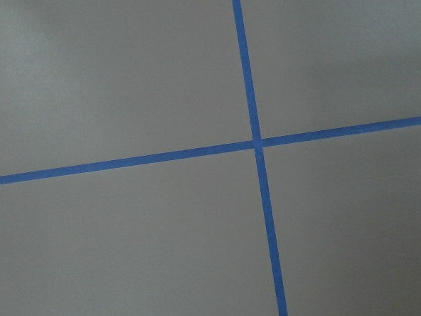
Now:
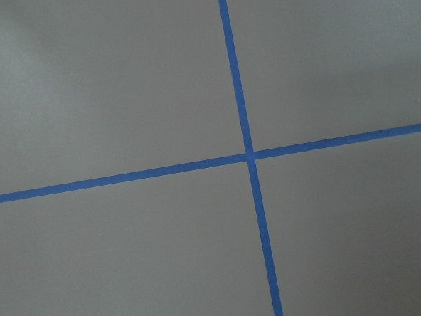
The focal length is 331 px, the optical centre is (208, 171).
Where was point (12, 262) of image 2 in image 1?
[13, 244]
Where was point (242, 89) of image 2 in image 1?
[251, 75]
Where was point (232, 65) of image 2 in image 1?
[242, 51]
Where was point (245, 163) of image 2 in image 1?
[253, 150]
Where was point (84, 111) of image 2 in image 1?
[90, 93]
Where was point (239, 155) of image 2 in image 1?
[246, 142]
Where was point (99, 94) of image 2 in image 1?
[106, 76]
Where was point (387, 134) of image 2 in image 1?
[397, 125]
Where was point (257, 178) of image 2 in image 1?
[264, 166]
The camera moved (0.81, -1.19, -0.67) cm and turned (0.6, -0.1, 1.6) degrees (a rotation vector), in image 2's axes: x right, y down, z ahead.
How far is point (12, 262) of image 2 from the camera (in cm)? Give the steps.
In image 1: (13, 244)
Lens distortion: small
With the camera's turn undone = (13, 244) rotated by (-0.6, 0.1, -1.6) degrees = (15, 253)
Parallax in y = 253 − 262 = -9 px, too small to triangulate
Depth ≈ 40.5 cm
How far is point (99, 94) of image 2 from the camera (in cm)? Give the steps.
In image 1: (106, 76)
Lens distortion: small
With the camera's turn undone = (106, 76) rotated by (-0.6, 0.1, -1.6) degrees = (104, 83)
Parallax in y = 83 − 94 = -11 px
Pixels from centre = 83 − 171 = -88 px
Depth = (focal length × move down − pixels from centre × move ahead) ÷ parallax = (331 × (-1.19) − (-88) × (-0.67)) ÷ (-11) = (-393.89 − 58.96) ÷ (-11) = -452.85 ÷ (-11) = 41.2 cm
